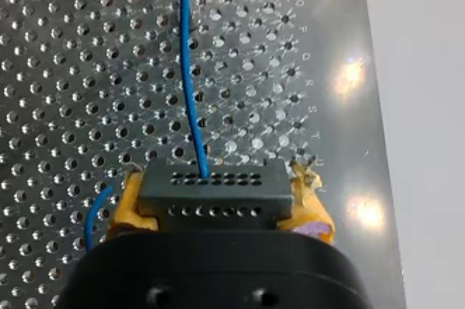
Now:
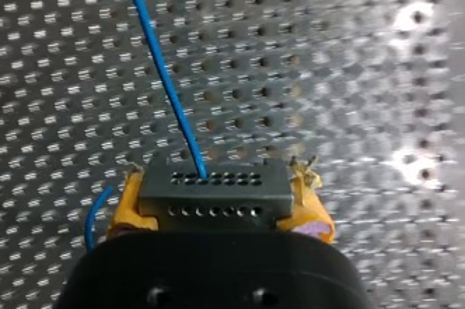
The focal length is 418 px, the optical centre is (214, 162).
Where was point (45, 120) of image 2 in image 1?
out of view
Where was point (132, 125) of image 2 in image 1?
[35, 245]
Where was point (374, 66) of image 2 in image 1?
hidden
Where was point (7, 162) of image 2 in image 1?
out of view
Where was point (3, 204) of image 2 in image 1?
out of view
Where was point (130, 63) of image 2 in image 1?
[32, 189]
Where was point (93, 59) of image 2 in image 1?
out of view
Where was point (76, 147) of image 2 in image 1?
out of view
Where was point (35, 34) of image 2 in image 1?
out of view
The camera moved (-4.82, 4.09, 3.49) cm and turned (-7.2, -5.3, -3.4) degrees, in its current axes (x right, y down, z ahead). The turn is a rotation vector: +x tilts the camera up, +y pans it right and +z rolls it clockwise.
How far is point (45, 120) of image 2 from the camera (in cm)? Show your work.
Same point in image 1: out of view, so can't triangulate
Depth ≈ 30.1 cm
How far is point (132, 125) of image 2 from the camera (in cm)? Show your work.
Same point in image 1: (35, 245)
Lens distortion: small
Corrected for the turn = (35, 245) rotated by (7.2, 5.3, 3.4) degrees = (79, 181)
Shift in y = 181 − 125 = 56 px
Pixels from centre = 181 − 162 = 19 px
Depth = (focal length × move down − pixels from centre × move ahead) / shift = (418 × 4.09 − 19 × 3.49) / 56 = (1709.62 − 66.31) / 56 = 1643.31 / 56 = 29.3 cm
